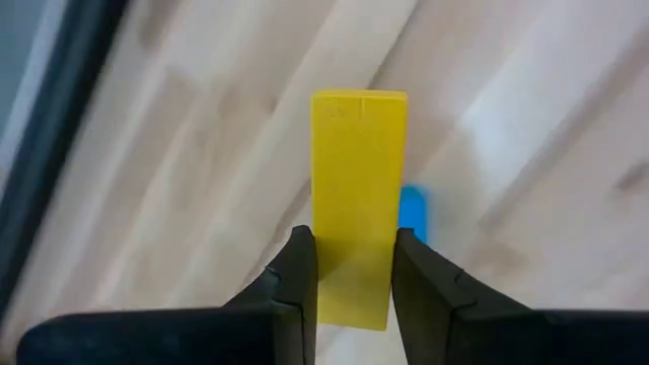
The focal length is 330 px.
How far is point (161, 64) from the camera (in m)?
0.185
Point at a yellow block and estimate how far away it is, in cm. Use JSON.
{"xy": [359, 117], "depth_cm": 8.2}
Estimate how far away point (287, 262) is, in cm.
7.9
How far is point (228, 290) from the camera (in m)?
0.217
